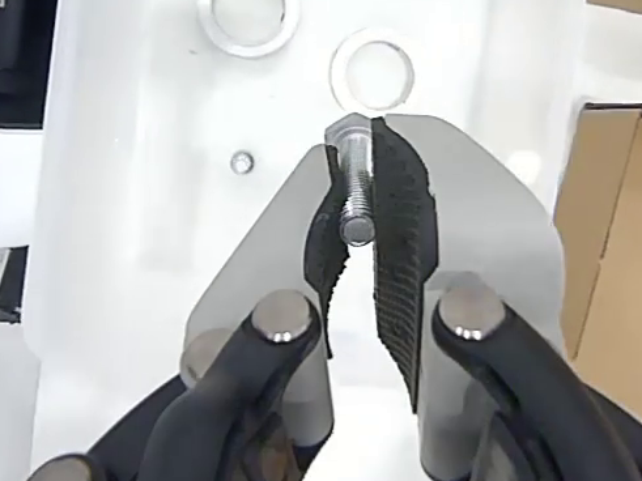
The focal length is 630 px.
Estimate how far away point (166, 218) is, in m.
0.32
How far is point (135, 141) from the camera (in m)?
0.32
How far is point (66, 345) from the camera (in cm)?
23.7
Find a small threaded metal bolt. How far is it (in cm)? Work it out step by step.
Location: (352, 133)
Endpoints: (346, 117), (361, 244)
Size in the image = √((361 - 346)² + (244 - 117)²) = 128 px
Actual size ≈ 2.6 cm
Depth = focal length × actual size / size in the image = 630 × 2.6 / 128 = 12.8 cm
